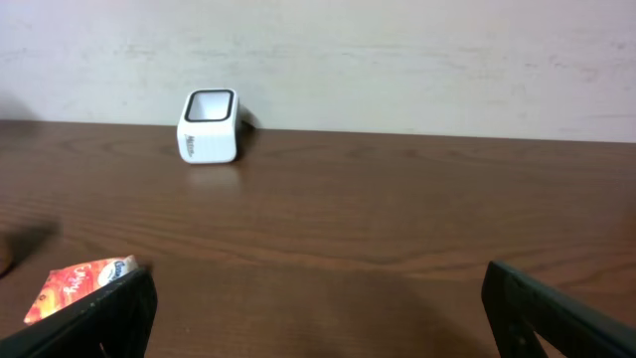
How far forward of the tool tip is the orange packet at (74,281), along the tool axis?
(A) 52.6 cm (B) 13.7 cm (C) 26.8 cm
B
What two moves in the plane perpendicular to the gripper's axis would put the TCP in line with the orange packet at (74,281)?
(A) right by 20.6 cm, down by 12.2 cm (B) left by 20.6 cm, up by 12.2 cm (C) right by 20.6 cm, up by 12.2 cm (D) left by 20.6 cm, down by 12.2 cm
D
